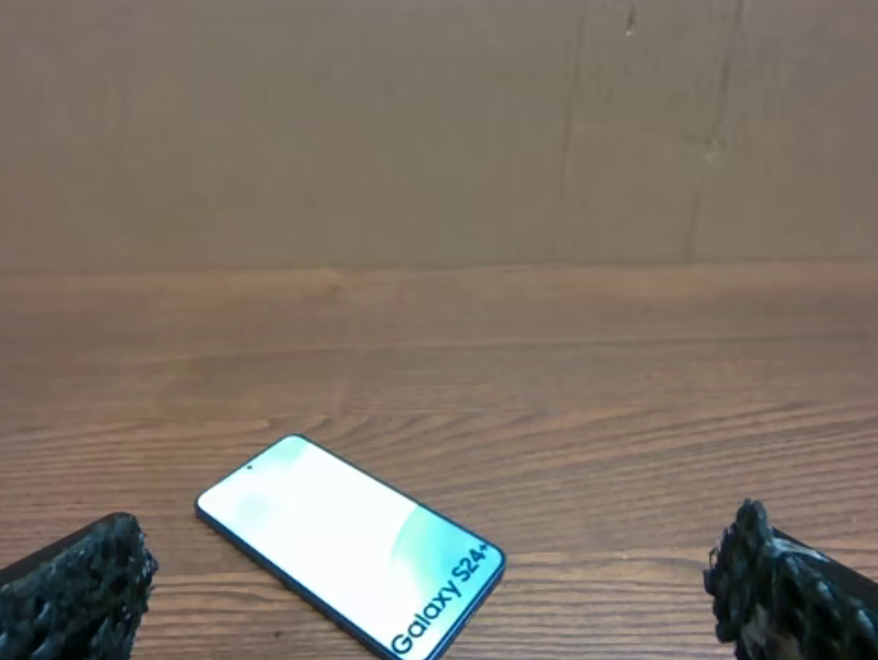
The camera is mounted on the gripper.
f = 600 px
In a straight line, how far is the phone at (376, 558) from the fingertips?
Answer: about 0.211 meters
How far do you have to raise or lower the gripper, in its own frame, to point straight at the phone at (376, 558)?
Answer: 0.153 meters down
